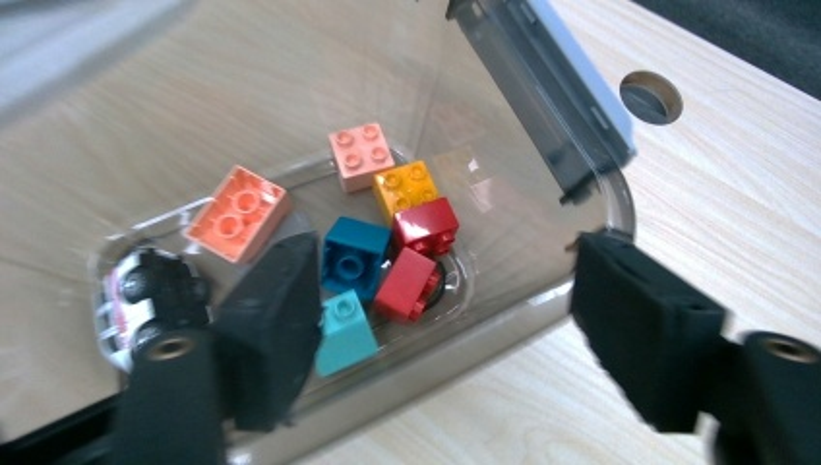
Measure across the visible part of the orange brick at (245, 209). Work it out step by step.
Actual span ≈ 4.7 cm
Edges: (215, 250), (267, 180)
Span in the image = sqrt((267 - 215)^2 + (250 - 180)^2) = 87 px
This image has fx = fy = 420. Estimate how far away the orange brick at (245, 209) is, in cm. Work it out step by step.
Depth = focal length * actual span / span in the image = 420 * 4.7 / 87 = 22.7 cm
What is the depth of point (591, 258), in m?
0.09
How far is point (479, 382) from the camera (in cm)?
23.4
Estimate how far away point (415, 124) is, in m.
0.27
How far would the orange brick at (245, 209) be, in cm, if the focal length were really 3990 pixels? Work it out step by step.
Depth = focal length * actual span / span in the image = 3990 * 4.7 / 87 = 215.6 cm
